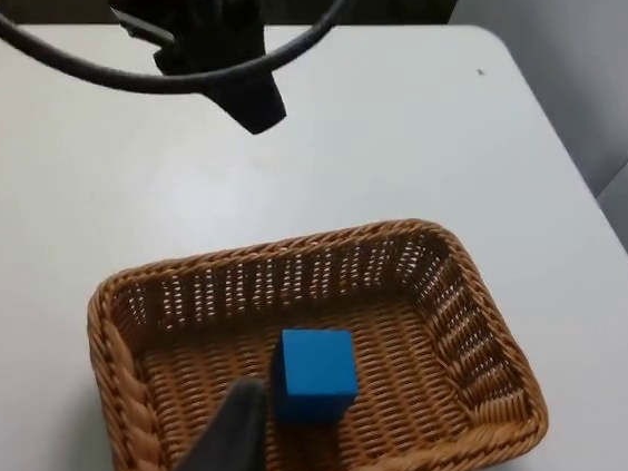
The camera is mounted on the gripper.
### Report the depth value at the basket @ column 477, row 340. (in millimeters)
Approx. 542 millimeters.

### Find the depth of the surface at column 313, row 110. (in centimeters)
Approx. 71.0 centimeters.

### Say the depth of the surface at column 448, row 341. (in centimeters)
Approx. 56.4 centimeters.

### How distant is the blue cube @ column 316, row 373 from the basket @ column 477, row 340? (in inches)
Approx. 5.8 inches.

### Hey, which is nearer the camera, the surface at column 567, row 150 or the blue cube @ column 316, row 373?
The blue cube @ column 316, row 373.

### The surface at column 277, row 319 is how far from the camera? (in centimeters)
Approx. 54.6 centimeters.

